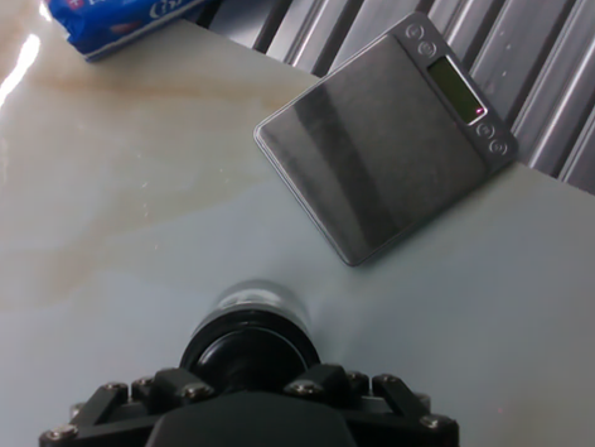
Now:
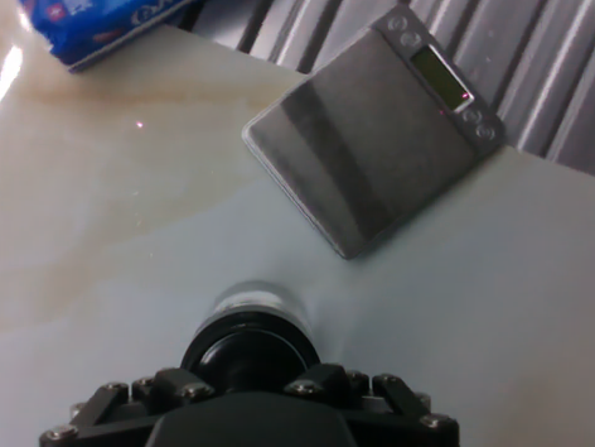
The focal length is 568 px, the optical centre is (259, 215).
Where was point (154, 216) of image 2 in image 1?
[160, 209]
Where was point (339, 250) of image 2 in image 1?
[343, 256]
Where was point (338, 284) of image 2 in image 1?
[339, 290]
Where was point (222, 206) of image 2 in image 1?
[228, 204]
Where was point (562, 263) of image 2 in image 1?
[567, 284]
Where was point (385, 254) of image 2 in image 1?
[388, 263]
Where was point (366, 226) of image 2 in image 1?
[371, 234]
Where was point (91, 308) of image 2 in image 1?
[91, 297]
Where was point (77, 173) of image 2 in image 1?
[87, 162]
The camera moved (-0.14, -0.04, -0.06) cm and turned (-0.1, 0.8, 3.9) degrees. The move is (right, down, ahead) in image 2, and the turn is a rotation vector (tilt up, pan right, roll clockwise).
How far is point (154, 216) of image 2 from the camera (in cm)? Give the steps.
In image 1: (160, 209)
Lens distortion: small
With the camera's turn undone = (160, 209) rotated by (0.1, -0.8, -3.9) degrees = (152, 215)
Shift in x = 152 - 154 = -2 px, too small to triangulate
Depth ~ 35.7 cm
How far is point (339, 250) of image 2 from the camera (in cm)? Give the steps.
In image 1: (343, 256)
Lens distortion: small
With the camera's turn undone = (343, 256) rotated by (0.1, -0.8, -3.9) degrees = (337, 249)
Shift in x = 337 - 339 = -2 px, too small to triangulate
Depth ~ 34.1 cm
